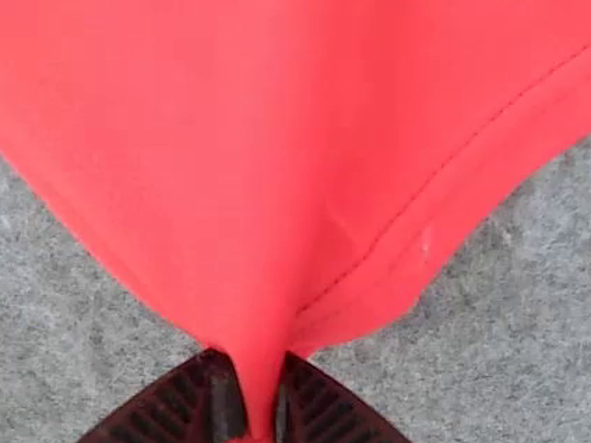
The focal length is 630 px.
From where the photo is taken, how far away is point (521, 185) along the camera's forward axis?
0.538 ft

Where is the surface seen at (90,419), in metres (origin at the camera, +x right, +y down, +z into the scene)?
(-0.066, 0.064, 0.199)

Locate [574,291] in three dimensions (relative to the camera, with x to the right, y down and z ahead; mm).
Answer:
(79, 20, 177)

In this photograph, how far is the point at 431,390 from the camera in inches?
7.54

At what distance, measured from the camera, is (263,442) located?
0.132 meters

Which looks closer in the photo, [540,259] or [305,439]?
[305,439]

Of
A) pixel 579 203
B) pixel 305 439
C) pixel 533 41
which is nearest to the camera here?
pixel 305 439

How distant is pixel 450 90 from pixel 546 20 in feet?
0.081

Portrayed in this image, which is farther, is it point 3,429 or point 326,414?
point 3,429

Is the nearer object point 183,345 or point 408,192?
point 408,192

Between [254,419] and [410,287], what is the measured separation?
0.186 ft

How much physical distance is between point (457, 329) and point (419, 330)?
0.011m

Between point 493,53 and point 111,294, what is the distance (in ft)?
0.393

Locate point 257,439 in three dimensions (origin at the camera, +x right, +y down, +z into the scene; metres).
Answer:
(-0.008, 0.046, 0.131)

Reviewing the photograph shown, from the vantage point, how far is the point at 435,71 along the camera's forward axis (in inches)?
5.81

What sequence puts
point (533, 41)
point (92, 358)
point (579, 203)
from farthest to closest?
1. point (92, 358)
2. point (579, 203)
3. point (533, 41)

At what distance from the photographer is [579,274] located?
0.573 feet

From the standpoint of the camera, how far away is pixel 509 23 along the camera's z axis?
0.471 ft

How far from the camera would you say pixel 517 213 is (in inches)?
6.64

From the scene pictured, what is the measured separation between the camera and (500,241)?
17.2 centimetres

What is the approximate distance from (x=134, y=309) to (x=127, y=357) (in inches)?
0.68

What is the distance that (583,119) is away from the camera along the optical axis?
0.491 feet

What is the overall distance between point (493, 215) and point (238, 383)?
0.276 feet
